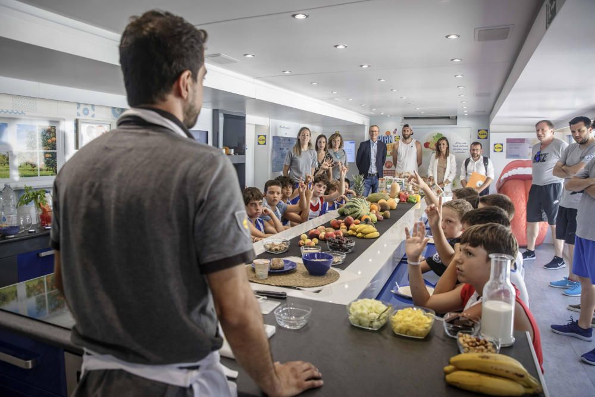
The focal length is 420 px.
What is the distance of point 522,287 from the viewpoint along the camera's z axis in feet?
5.94

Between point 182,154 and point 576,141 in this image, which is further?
point 576,141

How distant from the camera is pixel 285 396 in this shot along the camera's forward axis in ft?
3.54

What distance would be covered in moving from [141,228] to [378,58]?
4.80 metres

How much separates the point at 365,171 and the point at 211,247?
27.7ft

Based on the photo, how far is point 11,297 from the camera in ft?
5.91

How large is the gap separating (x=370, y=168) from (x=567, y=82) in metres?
4.75

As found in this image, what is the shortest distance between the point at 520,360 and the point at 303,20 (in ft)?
10.7

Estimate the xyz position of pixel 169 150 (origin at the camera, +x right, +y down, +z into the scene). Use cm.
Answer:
(-27, -10, 88)

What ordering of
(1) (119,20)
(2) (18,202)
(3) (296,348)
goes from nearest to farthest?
(3) (296,348)
(1) (119,20)
(2) (18,202)

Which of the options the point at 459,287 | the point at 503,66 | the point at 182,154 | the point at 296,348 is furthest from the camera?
the point at 503,66

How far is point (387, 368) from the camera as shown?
1.23m

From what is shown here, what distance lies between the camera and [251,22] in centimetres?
379

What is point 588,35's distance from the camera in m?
2.92

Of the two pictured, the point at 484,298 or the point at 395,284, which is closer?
the point at 484,298

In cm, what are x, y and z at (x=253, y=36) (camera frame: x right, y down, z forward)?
(-44, -162, 425)

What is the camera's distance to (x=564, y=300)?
14.9 ft

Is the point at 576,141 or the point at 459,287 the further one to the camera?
the point at 576,141

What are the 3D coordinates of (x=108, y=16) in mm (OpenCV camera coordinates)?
(-1626, -1562, 3652)

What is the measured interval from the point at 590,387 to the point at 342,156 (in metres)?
5.51

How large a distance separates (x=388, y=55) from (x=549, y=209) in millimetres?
3342

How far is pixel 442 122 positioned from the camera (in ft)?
43.0

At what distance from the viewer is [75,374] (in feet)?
4.82
